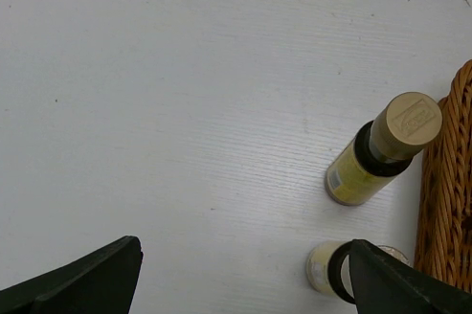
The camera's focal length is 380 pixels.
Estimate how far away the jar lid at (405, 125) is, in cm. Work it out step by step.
True span ~ 3.5 cm
Endpoints: (380, 151), (432, 99)
Apparent span = sqrt((432 - 380)**2 + (151 - 99)**2) = 74 px
Depth = focal length * true span / apparent span = 380 * 3.5 / 74 = 18.0 cm
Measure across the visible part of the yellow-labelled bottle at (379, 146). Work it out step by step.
True span ~ 3.4 cm
Endpoints: (361, 128), (403, 170)
Apparent span = sqrt((403 - 361)**2 + (170 - 128)**2) = 59 px
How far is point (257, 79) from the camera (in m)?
0.347
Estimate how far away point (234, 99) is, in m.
0.345
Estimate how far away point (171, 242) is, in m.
0.327
